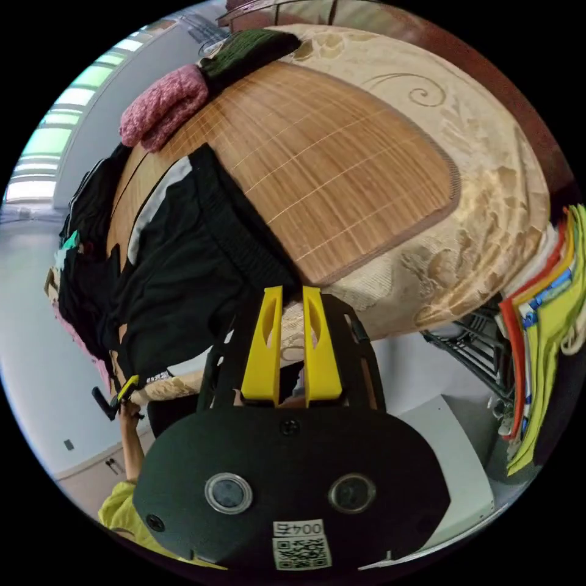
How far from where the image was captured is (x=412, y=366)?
0.746 m

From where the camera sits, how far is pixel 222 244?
25.2cm

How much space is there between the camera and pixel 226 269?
0.831 feet

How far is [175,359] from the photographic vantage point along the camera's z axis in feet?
1.121

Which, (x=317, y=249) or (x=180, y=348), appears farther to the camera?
(x=180, y=348)

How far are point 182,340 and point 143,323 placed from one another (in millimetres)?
187

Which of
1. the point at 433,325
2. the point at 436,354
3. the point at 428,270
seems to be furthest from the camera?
the point at 436,354

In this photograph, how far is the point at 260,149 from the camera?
246 mm

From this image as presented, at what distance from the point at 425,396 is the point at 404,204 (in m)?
1.049

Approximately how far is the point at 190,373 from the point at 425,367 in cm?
105.7

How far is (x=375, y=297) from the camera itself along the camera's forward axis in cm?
21.4

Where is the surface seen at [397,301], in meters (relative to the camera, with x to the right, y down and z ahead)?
(0.143, 0.007, 0.213)

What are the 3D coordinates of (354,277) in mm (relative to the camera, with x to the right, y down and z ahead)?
(79, -26, 217)

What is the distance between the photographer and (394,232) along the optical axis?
0.192 meters

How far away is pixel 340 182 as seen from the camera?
0.209m

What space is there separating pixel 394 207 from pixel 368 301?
0.135 meters

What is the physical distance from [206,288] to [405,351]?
0.941 meters

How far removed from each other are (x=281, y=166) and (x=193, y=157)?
228 mm

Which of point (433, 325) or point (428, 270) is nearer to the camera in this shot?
point (428, 270)

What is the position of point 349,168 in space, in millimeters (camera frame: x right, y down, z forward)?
(81, -188, 201)

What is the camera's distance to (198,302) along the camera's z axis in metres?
0.276

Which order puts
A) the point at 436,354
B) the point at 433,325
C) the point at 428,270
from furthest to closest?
the point at 436,354
the point at 433,325
the point at 428,270

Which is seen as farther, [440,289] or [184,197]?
[184,197]
